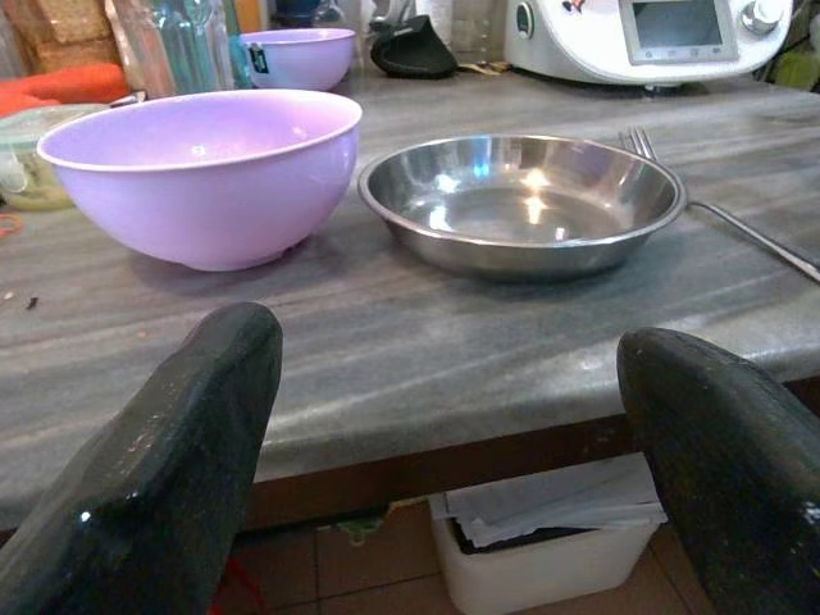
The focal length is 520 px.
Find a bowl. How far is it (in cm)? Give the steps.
Location: (214, 180)
Opposite edges: (60, 180), (349, 180)
Size in pixels = 349 − 60 = 289 px
Physical size ≈ 11.5 cm
Distance from the camera = focal length × physical size / size in pixels = 520 × 11.5 / 289 = 20.7 cm
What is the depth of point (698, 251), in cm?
25.2
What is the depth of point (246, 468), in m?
0.082
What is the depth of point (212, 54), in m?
0.417
